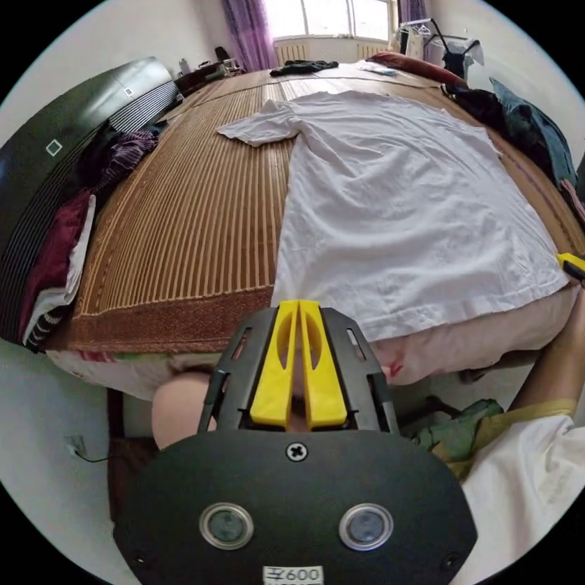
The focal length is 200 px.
Of the pair pixel <369, 178> and pixel <464, 305>, the one farther out is pixel <369, 178>.
In terms of distance to the camera, between pixel <306, 281> and pixel <324, 379> the larger belongs to pixel <306, 281>.
The distance between the lens and pixel <381, 314> is 8.5 inches.
From the viewpoint of this photo, pixel <444, 221> is 9.9 inches away.
Along the camera's viewing axis, pixel <327, 182> is 11.9 inches out.
Going straight from pixel <306, 281> to pixel <324, 379> covers 6.9 inches.
The real-world distance between pixel <464, 305> and pixel <327, 182> is approximately 11.0 inches.
The 3D distance between pixel <369, 178> and pixel <444, 221> comes to 5.8 inches.
